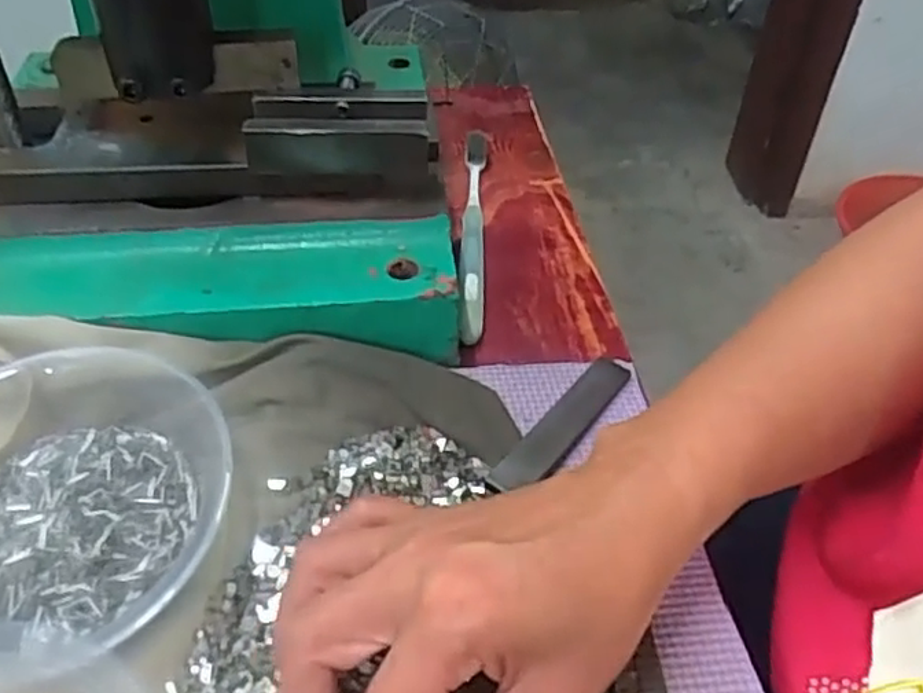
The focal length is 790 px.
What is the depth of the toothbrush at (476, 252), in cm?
48.6
